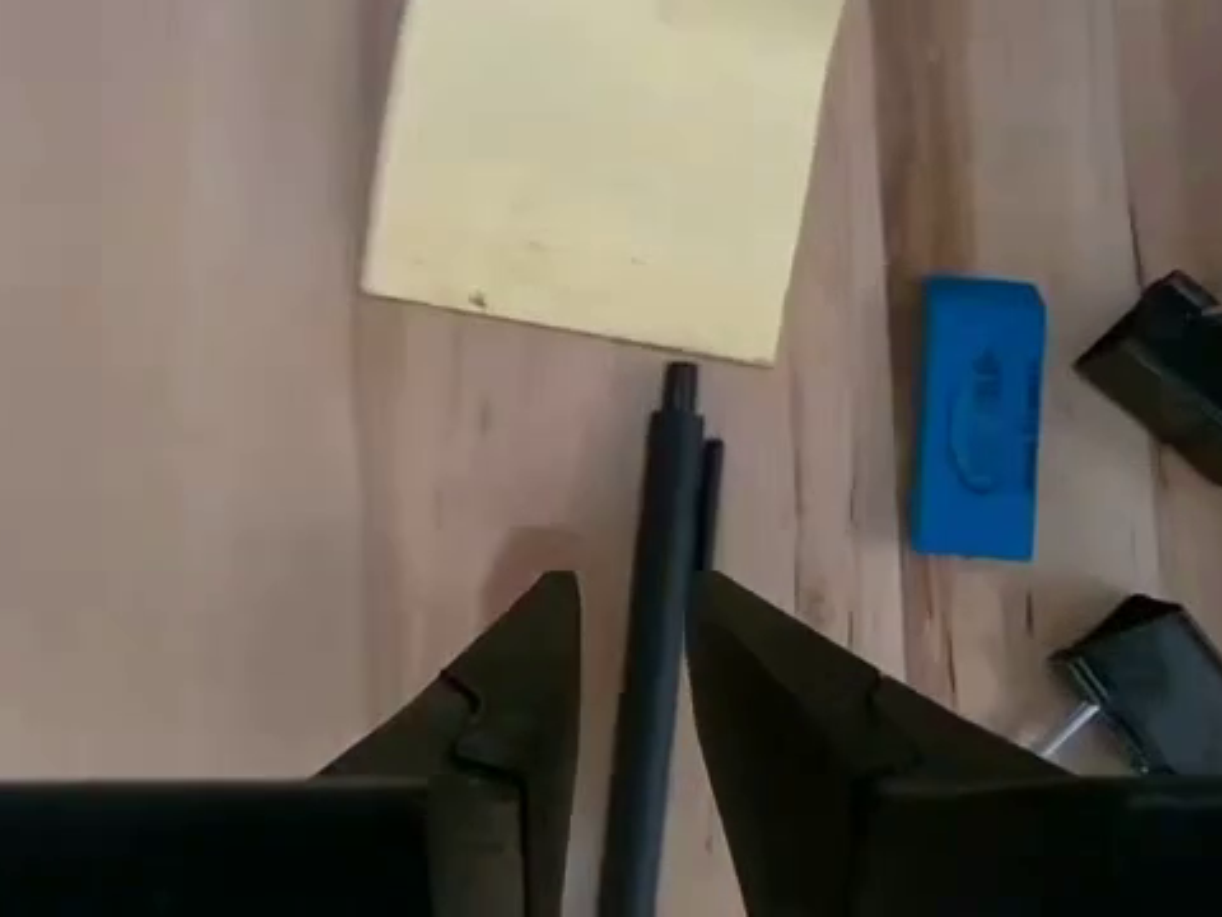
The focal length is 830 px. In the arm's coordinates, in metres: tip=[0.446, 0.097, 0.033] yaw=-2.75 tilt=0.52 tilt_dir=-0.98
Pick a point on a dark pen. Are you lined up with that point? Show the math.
Dark pen: at (645, 635)
Spot straight below the gripper: (648, 597)
Offset right in the picture ≈ 0.000 m
Offset up in the picture ≈ -0.006 m
Picture right, in the arm's axes = (cos(yaw), sin(yaw)) = (cos(-2.75), sin(-2.75)) = (-0.924, -0.382)
Picture up, in the arm's axes = (-sin(yaw), cos(yaw)) = (0.382, -0.924)
Move = offset right × picture right + offset up × picture up = 0.000 × (-0.924, -0.382) + (-0.006) × (0.382, -0.924) = (-0.002, 0.006) m
Goal = tip + move = (0.446, 0.097) + (-0.002, 0.006) = (0.444, 0.103) m
Distance to move = √((-0.002)² + 0.006²) = 0.006 m
Lined up (within 0.02 m)? 0.006 < 0.02, so yes
